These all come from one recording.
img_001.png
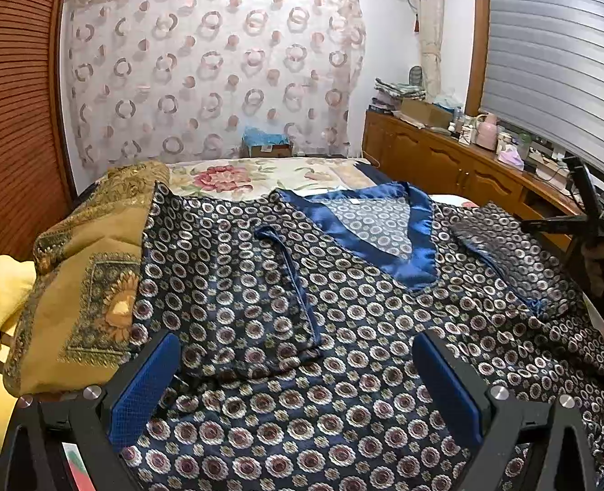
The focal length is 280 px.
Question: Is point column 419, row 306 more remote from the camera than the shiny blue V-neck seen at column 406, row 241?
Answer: no

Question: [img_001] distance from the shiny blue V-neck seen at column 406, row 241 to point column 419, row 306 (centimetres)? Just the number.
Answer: 11.1

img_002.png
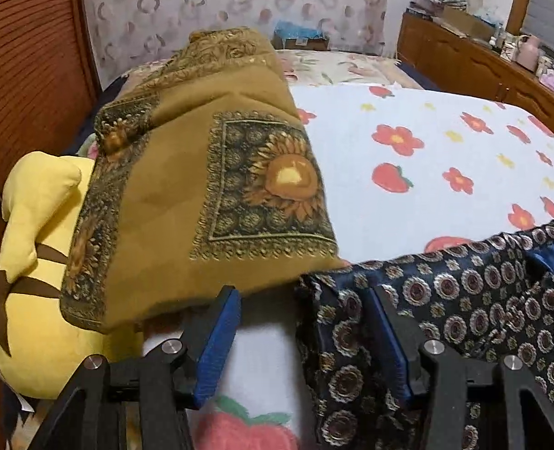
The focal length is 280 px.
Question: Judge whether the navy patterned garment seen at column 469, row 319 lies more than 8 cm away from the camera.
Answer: yes

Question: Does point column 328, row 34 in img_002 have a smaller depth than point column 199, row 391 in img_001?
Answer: no

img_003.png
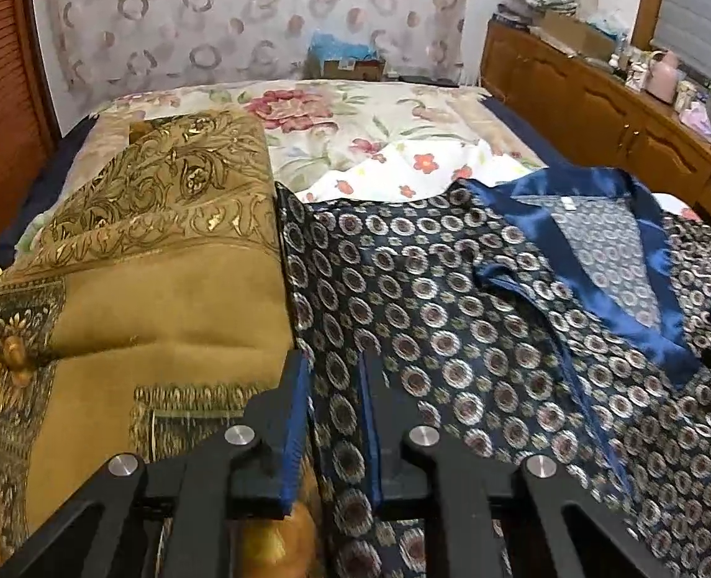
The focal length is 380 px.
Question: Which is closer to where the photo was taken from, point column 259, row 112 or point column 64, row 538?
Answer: point column 64, row 538

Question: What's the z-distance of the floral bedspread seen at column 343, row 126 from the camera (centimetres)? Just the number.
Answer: 93.9

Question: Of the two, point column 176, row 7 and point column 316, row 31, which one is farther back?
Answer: point column 316, row 31

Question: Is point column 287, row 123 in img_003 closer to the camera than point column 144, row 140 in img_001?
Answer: yes

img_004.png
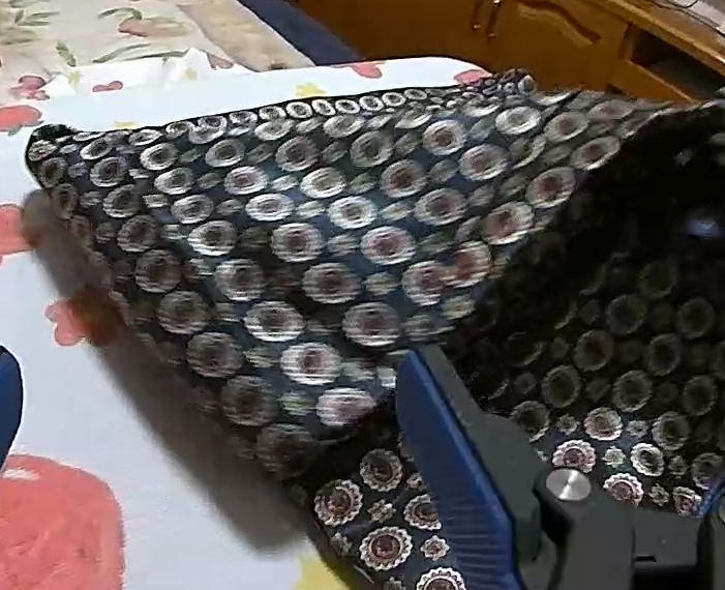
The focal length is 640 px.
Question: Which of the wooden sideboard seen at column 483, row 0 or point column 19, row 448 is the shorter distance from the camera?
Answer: point column 19, row 448

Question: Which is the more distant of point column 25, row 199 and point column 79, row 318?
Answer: point column 25, row 199

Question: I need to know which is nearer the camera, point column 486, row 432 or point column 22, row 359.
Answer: point column 486, row 432

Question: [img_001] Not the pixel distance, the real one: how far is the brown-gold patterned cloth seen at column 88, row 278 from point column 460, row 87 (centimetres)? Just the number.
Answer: 232.5

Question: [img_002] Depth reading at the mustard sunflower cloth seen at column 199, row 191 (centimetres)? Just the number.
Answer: 14.6

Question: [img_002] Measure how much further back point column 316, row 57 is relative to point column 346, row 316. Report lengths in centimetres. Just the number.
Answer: 104.9

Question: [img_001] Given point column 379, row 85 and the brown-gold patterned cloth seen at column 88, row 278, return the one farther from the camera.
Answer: point column 379, row 85

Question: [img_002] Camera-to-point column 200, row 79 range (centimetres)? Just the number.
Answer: 19.8

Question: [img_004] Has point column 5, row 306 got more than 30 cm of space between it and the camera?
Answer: no

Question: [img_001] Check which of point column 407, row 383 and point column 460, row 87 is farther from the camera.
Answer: point column 460, row 87

